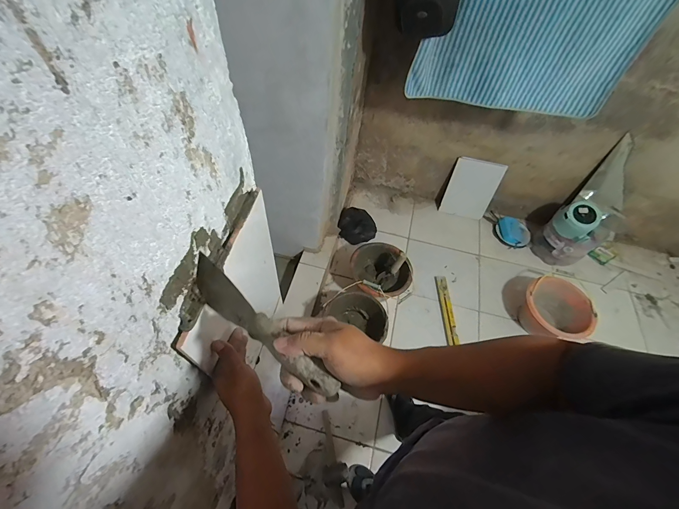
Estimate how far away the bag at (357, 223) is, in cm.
172.8
